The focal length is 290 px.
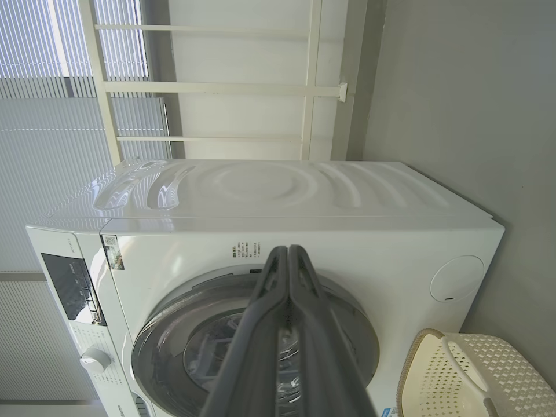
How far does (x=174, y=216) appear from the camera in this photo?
46.0cm

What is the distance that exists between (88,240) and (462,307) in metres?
0.671

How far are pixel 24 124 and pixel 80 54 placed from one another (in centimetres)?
39.2

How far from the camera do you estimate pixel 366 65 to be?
1006 millimetres

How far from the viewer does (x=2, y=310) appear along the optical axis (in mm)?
1491

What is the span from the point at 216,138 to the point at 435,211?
35.85 inches

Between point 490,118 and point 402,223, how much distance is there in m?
0.290

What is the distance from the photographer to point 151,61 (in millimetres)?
1043

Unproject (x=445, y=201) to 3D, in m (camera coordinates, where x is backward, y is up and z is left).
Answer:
(-0.539, 0.013, -0.323)

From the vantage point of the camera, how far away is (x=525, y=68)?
0.450m

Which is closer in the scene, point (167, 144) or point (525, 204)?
point (525, 204)

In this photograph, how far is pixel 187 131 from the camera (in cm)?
116.7

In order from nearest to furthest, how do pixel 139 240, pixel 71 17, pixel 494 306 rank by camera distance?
pixel 139 240
pixel 494 306
pixel 71 17

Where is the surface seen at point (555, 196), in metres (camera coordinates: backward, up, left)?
(-0.407, 0.019, -0.417)

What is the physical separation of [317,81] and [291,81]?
112 millimetres

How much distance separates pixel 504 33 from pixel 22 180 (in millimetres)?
1726

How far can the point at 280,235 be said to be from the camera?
0.435 metres

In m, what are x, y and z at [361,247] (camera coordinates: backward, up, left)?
(-0.465, -0.065, -0.139)

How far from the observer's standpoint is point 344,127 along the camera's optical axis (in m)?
1.136

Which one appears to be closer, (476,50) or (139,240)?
(139,240)

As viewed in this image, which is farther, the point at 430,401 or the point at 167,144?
the point at 167,144

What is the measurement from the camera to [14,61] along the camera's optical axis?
1054 mm

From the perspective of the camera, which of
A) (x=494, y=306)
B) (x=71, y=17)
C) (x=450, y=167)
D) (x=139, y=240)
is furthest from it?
(x=71, y=17)
